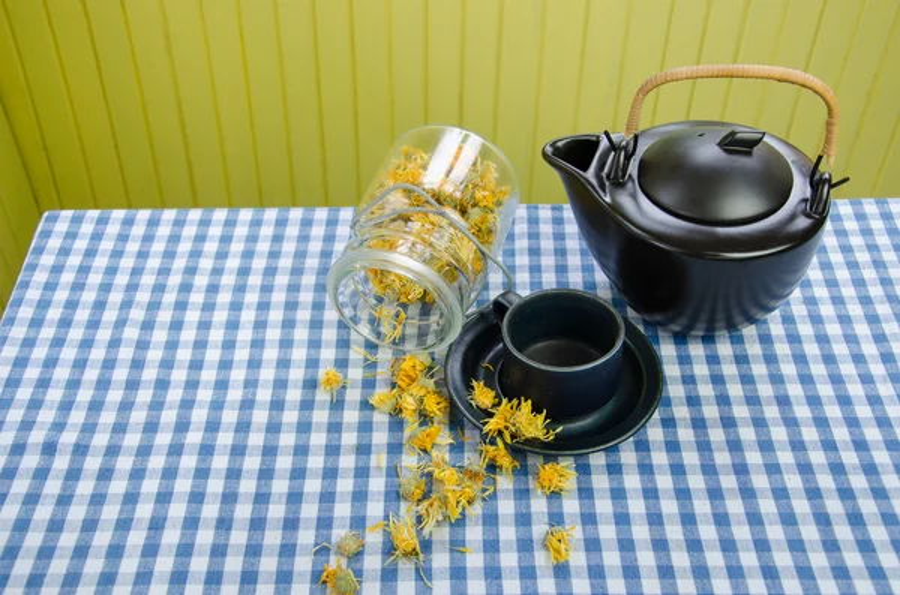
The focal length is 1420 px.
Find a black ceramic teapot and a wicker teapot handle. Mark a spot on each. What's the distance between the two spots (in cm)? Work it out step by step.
Black ceramic teapot: pixel (699, 209), depth ≈ 88.4 cm
Wicker teapot handle: pixel (744, 74), depth ≈ 94.1 cm
Difference in the image plane ≈ 10.1 cm
Depth difference = 94.1 − 88.4 = 5.7 cm
Straight-line distance = √(difference in the image plane² + depth difference²) = √(10.1² + 5.7²) = 11.6 cm
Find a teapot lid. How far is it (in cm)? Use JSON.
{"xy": [716, 176], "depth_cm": 89.0}
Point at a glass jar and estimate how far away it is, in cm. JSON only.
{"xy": [426, 237], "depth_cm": 92.8}
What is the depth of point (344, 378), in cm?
97.1
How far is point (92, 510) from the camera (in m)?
0.893
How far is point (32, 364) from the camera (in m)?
0.974
